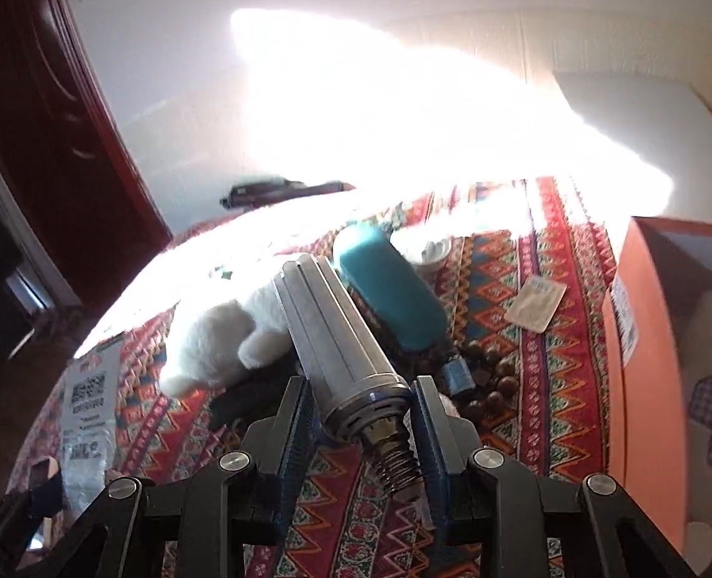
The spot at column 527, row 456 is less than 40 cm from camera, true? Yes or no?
Yes
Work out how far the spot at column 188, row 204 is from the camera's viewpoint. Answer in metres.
It's about 0.923 m away.
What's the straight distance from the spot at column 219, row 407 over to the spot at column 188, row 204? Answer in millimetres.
About 705 mm.
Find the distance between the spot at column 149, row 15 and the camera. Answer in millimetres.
Depth: 600 mm.
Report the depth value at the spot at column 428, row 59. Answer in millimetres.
The spot at column 428, row 59 sits about 602 mm away.
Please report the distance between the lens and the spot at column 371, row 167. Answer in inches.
Roughly 30.4 in.
